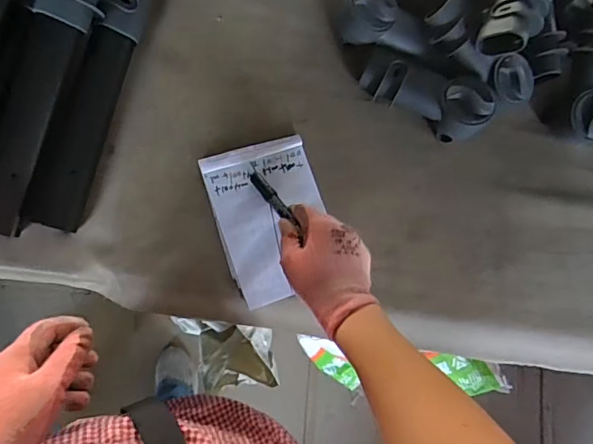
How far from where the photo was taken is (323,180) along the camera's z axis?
586 mm

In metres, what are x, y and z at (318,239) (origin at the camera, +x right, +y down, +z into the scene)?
(0.020, 0.017, 0.466)

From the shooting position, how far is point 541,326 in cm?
64.1

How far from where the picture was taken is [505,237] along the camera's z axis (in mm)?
636

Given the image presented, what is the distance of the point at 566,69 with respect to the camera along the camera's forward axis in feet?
2.155

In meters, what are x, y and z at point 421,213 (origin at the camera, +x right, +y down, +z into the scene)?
(0.155, -0.012, 0.611)

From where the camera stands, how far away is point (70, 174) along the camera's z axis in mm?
505

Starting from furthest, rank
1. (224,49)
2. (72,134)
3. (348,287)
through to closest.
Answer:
(224,49) > (72,134) > (348,287)

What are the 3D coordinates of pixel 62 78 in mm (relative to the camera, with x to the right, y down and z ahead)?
(-253, -155, 497)

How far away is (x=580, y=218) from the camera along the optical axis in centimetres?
67.2

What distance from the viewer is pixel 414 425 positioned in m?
0.383

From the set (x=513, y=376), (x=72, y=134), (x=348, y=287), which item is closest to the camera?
(x=348, y=287)

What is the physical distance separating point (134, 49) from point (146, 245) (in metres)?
0.232

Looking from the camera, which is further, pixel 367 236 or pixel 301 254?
pixel 367 236

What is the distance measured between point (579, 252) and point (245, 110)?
0.478 meters

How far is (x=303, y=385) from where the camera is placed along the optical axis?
1.316 metres

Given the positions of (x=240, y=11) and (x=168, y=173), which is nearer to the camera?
(x=168, y=173)

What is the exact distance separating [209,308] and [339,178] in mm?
222

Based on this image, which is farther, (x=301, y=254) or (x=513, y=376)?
(x=513, y=376)

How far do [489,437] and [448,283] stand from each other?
0.240m

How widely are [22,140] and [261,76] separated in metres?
0.281

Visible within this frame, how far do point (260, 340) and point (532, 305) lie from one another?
1.348 feet

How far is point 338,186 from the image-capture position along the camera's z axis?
59.2cm
